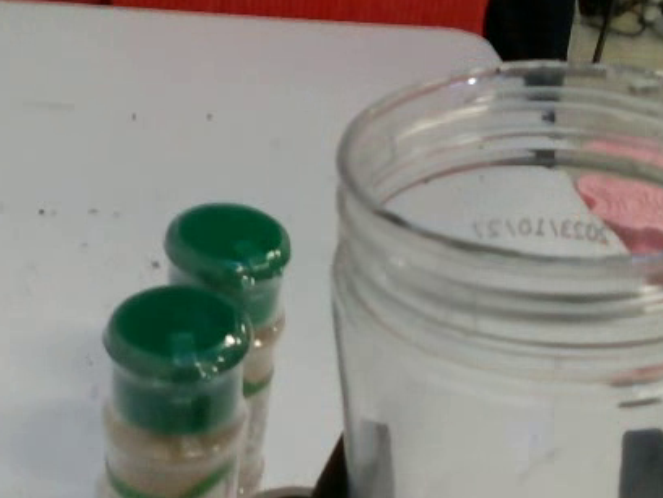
- which one is more distant the jar located at [564, 343] or the spot at [62, 304]
Reply in plain English.
- The spot at [62, 304], I'd say.
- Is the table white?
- Yes, it's white.
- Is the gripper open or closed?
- I can't tell whether the gripper is open or closed, because its jaws aren't clearly visible.
- From where this photo was taken, how far away is the spot at [553, 364]? Give it in inches. Reply in plain English.
- 4.6 inches from the camera.
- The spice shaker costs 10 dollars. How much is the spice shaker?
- The spice shaker costs 10 dollars.
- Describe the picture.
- A clear, open-topped jar stands on a white table beside two small containers with green caps.
